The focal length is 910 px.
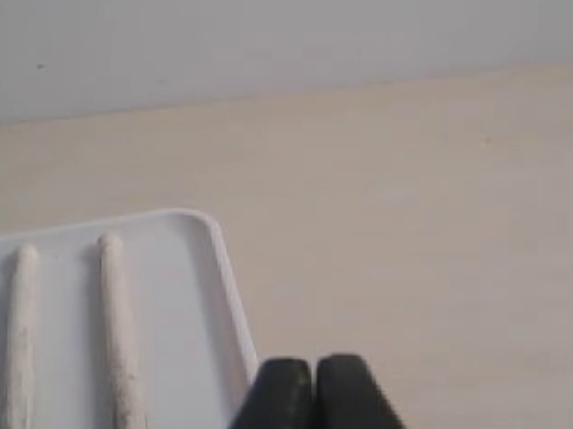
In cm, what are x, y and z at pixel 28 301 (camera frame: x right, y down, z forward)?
(-13.3, 4.4, 47.3)

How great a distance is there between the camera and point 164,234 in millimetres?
527

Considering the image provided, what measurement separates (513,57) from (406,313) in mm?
324

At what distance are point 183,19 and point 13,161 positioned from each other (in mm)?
155

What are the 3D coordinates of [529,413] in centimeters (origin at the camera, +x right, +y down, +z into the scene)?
(10.5, 8.5, 39.5)

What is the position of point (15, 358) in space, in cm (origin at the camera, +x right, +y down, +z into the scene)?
(-12.7, 6.7, 43.5)

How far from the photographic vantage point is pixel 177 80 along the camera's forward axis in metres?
0.676

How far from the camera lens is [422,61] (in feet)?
2.285

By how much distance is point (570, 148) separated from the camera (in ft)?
1.955

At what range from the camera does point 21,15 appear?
63.1 centimetres

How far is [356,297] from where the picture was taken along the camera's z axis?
47.1 centimetres

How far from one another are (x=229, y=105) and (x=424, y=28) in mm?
159

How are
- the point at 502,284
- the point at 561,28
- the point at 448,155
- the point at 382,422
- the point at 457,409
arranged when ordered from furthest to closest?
1. the point at 561,28
2. the point at 448,155
3. the point at 502,284
4. the point at 457,409
5. the point at 382,422

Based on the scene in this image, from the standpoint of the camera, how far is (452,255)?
499mm

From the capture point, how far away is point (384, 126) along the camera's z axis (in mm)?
640

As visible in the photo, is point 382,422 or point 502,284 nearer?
point 382,422

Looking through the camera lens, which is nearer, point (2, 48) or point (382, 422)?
point (382, 422)

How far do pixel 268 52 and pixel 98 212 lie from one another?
0.194 m

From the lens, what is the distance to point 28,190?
0.586m

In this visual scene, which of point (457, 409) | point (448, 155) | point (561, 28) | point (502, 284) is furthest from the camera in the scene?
point (561, 28)

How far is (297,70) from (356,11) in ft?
0.207

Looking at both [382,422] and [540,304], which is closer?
[382,422]
